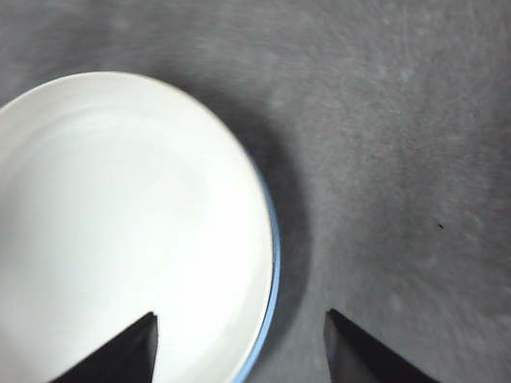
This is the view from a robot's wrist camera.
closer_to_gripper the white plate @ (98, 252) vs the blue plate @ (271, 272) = the blue plate
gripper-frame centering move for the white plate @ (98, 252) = left: 84 mm, down: 36 mm
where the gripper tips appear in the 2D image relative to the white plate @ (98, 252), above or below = below
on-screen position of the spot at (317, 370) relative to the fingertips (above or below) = below
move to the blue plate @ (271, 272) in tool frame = right: 14 mm, down: 22 mm, forward: 73 mm
